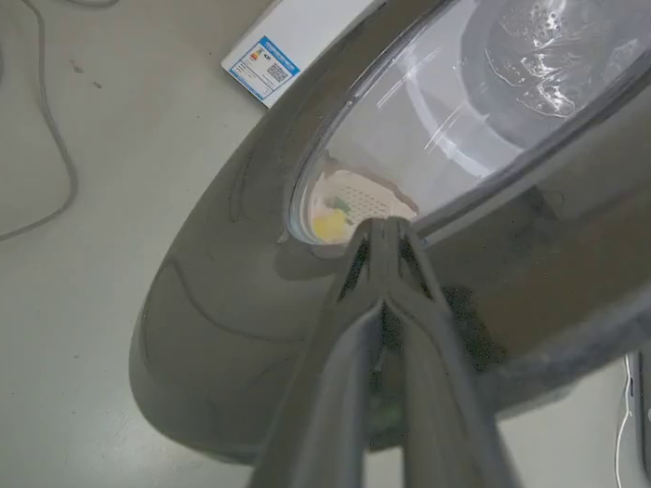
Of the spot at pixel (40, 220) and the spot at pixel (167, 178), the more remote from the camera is the spot at pixel (167, 178).
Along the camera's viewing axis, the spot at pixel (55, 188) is 56.4cm out.
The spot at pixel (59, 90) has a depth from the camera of 58.3cm.
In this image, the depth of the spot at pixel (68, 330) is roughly 54.8cm.
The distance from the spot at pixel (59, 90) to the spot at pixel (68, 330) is 28.7cm.
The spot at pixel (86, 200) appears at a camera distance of 58.1cm.
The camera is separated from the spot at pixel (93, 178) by 59.1cm.
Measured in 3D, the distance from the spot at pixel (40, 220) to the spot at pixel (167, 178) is 15.4cm.
